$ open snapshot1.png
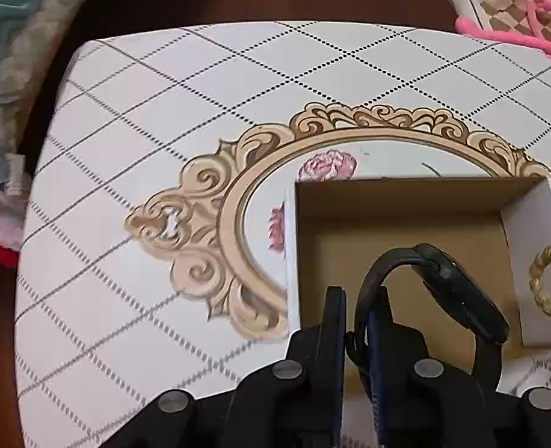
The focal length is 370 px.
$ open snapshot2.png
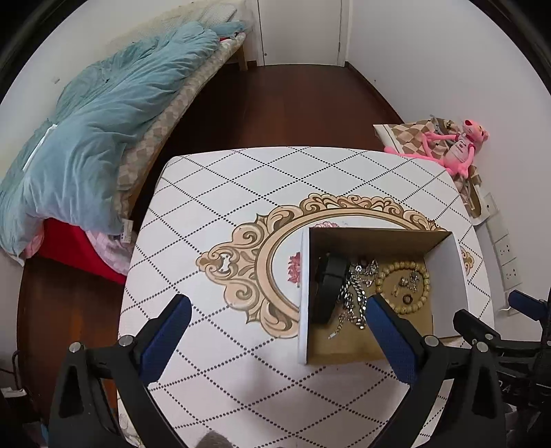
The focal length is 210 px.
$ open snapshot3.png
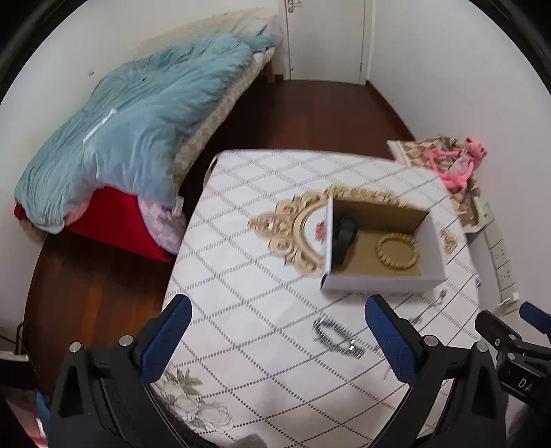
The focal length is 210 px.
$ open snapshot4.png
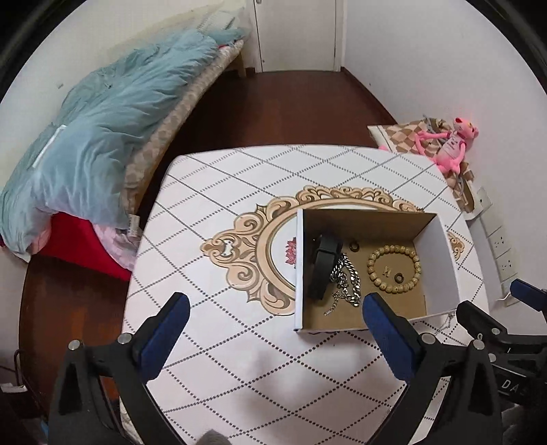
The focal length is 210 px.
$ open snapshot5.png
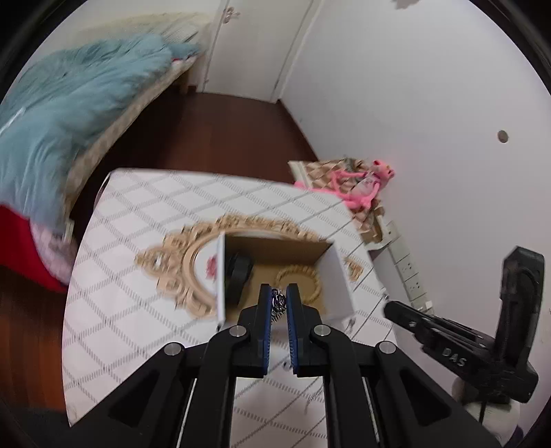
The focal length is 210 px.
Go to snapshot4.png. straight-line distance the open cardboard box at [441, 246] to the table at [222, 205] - 12.1 in
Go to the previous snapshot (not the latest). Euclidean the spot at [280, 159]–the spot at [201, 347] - 12.5 in
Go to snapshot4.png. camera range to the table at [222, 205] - 12.3 in
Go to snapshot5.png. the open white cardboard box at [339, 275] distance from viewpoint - 12.0 in
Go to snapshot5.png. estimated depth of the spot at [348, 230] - 18.4 in
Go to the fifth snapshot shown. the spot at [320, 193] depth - 20.3 in
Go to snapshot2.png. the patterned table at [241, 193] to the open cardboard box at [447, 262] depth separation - 4.7 in
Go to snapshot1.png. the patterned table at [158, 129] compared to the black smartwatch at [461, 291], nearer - The black smartwatch
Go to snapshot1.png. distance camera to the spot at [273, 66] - 12.6 in
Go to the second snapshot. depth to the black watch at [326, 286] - 7.4 in
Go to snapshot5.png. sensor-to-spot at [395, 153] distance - 31.0 in
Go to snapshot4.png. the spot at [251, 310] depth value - 9.2 in
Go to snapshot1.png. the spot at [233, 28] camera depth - 13.4 in
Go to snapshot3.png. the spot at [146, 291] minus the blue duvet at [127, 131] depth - 17.2 in
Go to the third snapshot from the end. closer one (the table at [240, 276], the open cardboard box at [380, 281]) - The open cardboard box
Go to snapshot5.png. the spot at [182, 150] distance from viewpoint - 45.1 in
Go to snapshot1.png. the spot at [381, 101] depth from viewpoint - 11.9 in
